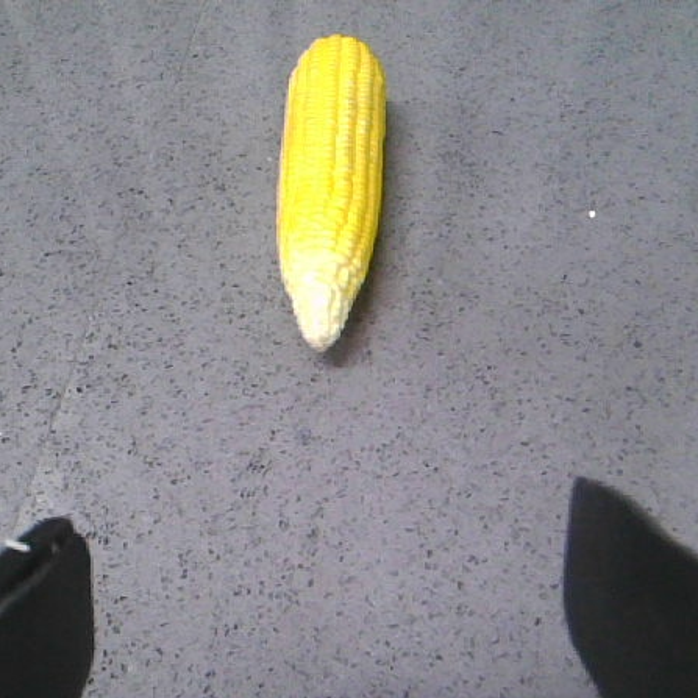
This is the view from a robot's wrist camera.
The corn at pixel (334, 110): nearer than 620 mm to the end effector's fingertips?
yes
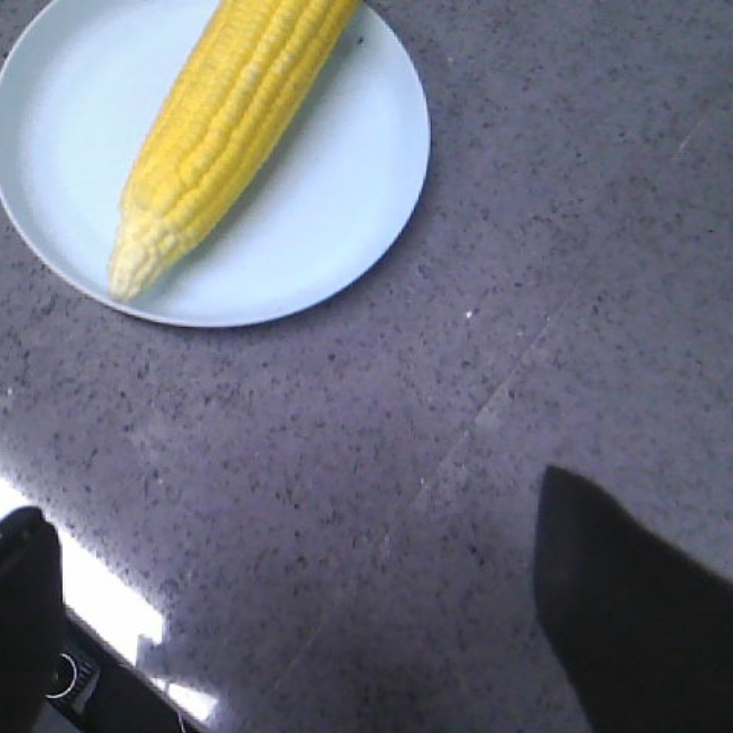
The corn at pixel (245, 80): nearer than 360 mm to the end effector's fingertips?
yes
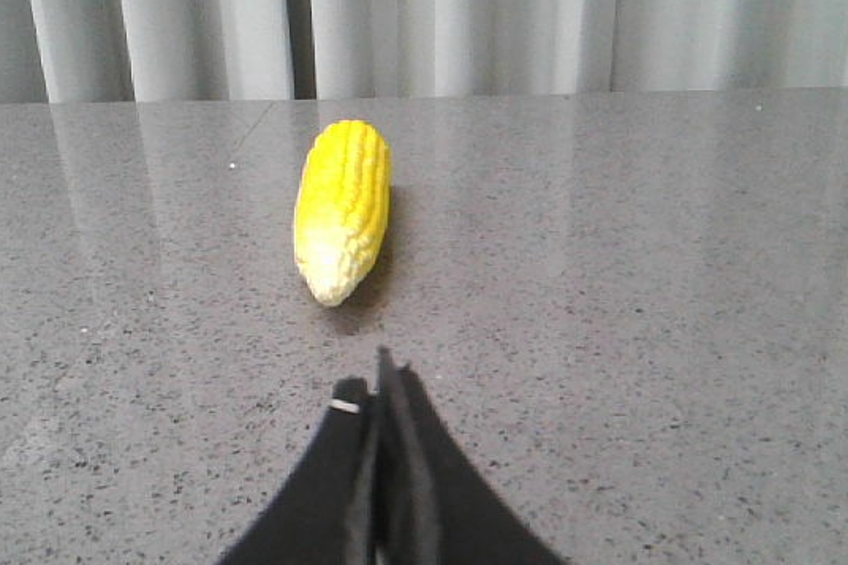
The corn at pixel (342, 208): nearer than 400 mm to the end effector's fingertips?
yes
